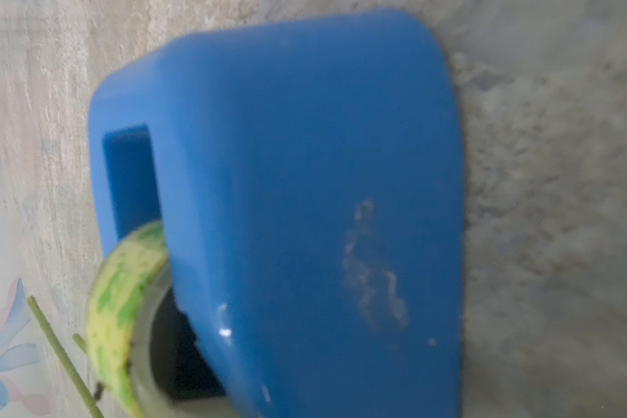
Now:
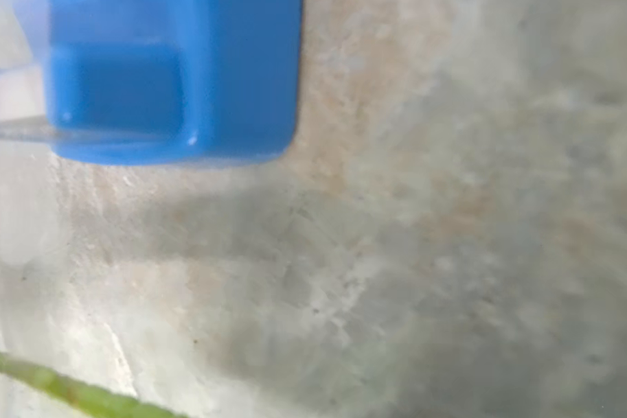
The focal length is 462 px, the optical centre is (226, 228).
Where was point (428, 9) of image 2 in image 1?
out of view
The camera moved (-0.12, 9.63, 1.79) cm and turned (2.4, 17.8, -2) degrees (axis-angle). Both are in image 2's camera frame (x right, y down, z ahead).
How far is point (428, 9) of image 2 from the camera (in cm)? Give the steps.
In image 1: out of view, so can't triangulate
Estimated depth: about 7.3 cm
